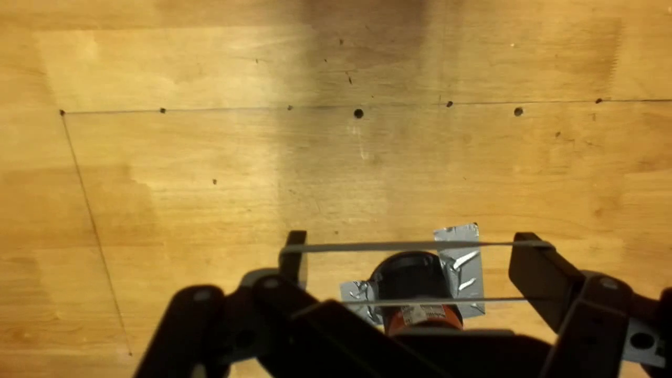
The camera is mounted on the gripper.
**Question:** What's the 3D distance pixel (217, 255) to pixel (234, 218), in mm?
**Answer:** The distance is about 54mm.

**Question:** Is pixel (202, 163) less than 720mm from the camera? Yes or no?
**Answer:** yes

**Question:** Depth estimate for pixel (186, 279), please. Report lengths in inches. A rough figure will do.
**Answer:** I'd estimate 18in.

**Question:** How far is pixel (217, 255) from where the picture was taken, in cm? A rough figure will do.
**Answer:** Looks like 44cm.

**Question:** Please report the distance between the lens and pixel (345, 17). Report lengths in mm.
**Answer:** 349mm or so.

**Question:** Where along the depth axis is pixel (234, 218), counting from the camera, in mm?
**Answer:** I'd estimate 425mm.

